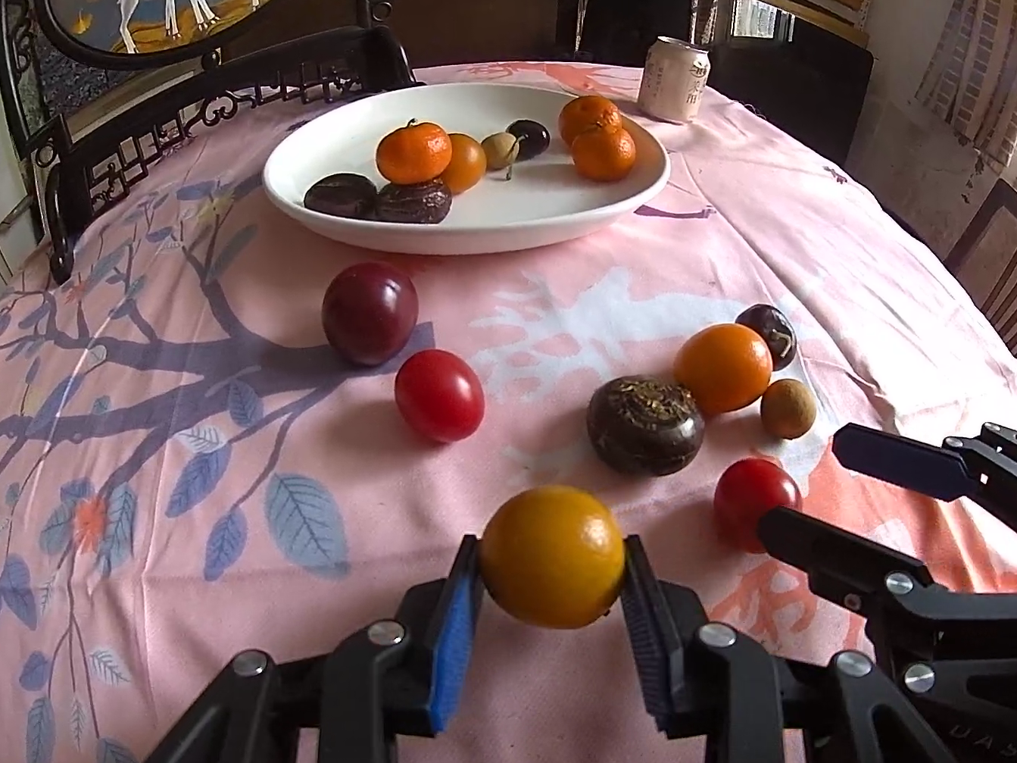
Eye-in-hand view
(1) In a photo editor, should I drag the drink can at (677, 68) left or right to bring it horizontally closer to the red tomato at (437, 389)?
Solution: left
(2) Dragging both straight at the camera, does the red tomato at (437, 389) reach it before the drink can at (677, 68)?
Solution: yes
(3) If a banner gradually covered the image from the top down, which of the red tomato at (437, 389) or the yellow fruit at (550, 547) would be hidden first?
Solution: the red tomato
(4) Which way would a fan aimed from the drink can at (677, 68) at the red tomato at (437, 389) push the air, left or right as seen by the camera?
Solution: left
